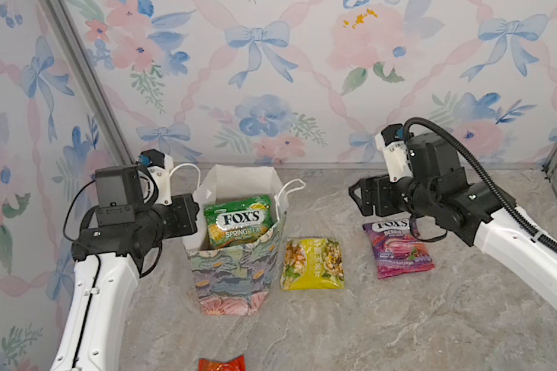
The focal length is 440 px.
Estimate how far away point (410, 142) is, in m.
0.693
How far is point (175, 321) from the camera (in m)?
0.944
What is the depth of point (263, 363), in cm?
88.8
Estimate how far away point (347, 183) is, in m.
1.198
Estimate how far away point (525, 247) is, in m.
0.530
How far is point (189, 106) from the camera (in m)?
1.118
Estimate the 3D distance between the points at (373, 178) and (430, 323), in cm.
39.1
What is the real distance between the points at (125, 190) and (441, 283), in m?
0.704
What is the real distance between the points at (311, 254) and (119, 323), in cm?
54.8
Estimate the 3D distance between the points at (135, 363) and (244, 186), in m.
0.419
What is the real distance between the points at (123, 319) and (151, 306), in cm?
47.7
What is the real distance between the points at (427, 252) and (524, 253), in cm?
51.7
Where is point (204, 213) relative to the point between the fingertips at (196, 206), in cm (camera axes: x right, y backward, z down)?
1.0, -1.8, 1.3
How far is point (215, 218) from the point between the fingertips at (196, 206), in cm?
4.4
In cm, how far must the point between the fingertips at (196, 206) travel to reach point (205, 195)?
5.6
